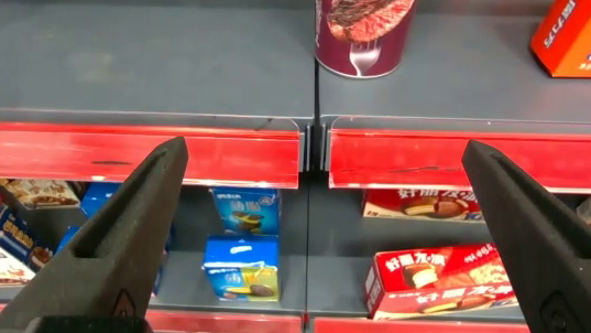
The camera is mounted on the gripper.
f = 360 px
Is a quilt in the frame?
nope
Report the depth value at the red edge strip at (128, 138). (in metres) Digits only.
0.239
